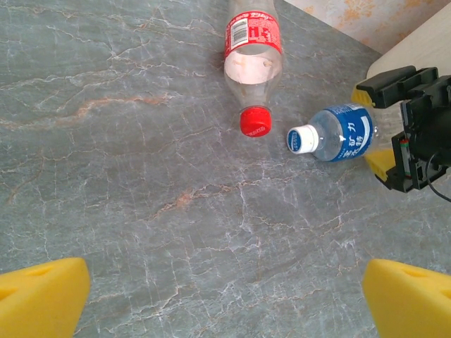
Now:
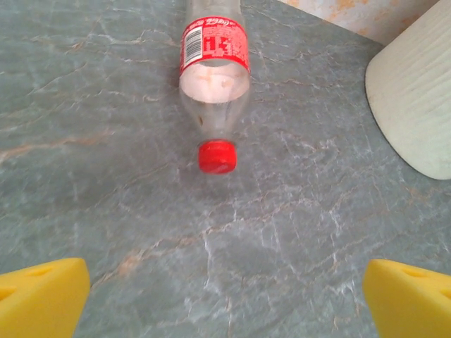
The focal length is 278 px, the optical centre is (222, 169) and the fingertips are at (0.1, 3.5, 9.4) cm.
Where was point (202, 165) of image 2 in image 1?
[244, 127]
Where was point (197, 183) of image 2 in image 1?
[235, 145]
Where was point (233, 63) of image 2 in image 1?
[272, 48]
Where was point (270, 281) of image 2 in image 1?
[290, 229]
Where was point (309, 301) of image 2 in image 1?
[319, 249]
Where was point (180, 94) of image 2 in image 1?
[224, 71]
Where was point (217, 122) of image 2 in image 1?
[257, 94]
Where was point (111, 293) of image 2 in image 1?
[171, 219]
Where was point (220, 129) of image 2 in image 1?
[260, 99]
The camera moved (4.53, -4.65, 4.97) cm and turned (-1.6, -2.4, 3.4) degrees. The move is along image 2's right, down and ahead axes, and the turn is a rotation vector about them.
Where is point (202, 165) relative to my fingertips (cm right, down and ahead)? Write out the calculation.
Same point in image 1: (244, 127)
Lens distortion: small
Without the rotation = (244, 127) rotated by (1.6, 2.4, -3.4) degrees = (253, 117)
Shift in x = 253 - 202 = 51 px
Pixels from centre = 253 - 222 = 31 px
Depth = (focal length * move right - pixels from centre * move ahead) / shift = (278 * 4.53 - 31 * 4.97) / 51 = (1259.34 - 154.07) / 51 = 1105.27 / 51 = 21.7 cm
Right of the camera = (x - centre x) * depth / focal length = (202 - 222) * 21.7 / 278 = -1.6 cm
Down from the camera = (y - centre y) * depth / focal length = (165 - 169) * 21.7 / 278 = -0.3 cm
Offset = (right, down, depth) - fingertips = (-1.6, -0.3, 21.7) - (0.1, 3.5, 9.4) = (-1.7, -3.8, 12.3) cm
Is that point where the fingertips would close? no
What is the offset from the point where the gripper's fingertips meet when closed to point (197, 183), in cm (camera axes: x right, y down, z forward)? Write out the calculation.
Same point in image 1: (235, 145)
Lens distortion: small
Without the rotation = (235, 145) rotated by (1.6, 2.4, -3.4) degrees = (245, 136)
Shift in x = 245 - 197 = 48 px
Pixels from centre = 245 - 222 = 23 px
Depth = (focal length * move right - pixels from centre * move ahead) / shift = (278 * 4.53 - 23 * 4.97) / 48 = (1259.34 - 114.31) / 48 = 1145.03 / 48 = 23.9 cm
Right of the camera = (x - centre x) * depth / focal length = (197 - 222) * 23.9 / 278 = -2.1 cm
Down from the camera = (y - centre y) * depth / focal length = (183 - 169) * 23.9 / 278 = 1.2 cm
Offset = (right, down, depth) - fingertips = (-2.1, 1.2, 23.9) - (0.1, 3.5, 9.4) = (-2.2, -2.3, 14.5) cm
Is that point where the fingertips would close? no
